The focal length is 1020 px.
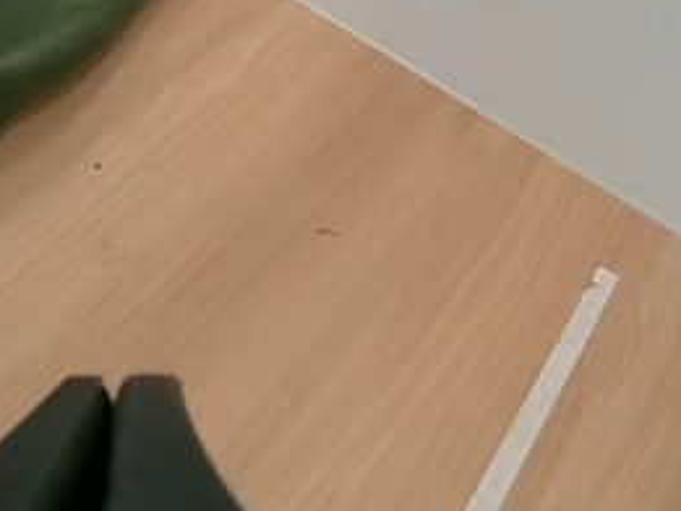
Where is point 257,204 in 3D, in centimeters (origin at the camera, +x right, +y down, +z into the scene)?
(-4.3, -2.6, 51.1)

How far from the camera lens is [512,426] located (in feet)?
1.56

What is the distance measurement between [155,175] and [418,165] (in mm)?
149

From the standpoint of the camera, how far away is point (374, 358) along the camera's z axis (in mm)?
475

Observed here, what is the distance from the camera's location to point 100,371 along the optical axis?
42.7 cm

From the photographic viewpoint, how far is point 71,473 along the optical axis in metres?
0.09

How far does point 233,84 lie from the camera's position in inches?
21.99

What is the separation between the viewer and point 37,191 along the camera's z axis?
473 millimetres

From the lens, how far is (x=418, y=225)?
0.54 meters

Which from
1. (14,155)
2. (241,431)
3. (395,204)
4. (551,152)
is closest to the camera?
(241,431)

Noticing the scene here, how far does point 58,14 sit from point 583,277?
31.6 centimetres

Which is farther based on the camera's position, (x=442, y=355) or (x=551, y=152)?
(x=551, y=152)

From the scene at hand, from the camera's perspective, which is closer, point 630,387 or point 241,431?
point 241,431

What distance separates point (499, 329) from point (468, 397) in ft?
0.15

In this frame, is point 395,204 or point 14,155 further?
point 395,204

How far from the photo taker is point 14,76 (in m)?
0.48

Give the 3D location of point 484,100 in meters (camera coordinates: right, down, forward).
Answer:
(0.084, -0.093, 0.602)

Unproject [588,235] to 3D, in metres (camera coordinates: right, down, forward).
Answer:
(0.133, -0.012, 0.568)

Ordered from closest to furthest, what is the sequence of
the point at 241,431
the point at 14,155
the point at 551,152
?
the point at 241,431 → the point at 14,155 → the point at 551,152

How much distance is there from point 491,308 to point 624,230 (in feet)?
0.36

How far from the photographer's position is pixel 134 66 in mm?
544

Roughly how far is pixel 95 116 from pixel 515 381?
0.809 ft

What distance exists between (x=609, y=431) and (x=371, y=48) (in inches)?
10.30
